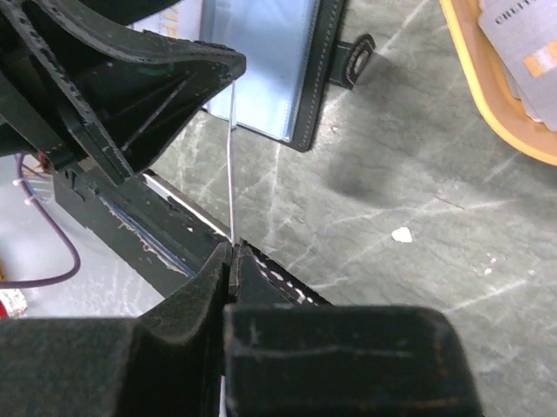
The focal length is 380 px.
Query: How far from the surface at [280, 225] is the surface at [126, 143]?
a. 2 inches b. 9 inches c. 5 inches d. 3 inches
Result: c
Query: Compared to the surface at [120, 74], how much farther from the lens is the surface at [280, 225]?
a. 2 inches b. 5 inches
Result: b
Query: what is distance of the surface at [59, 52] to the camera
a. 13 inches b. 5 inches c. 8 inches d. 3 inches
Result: b
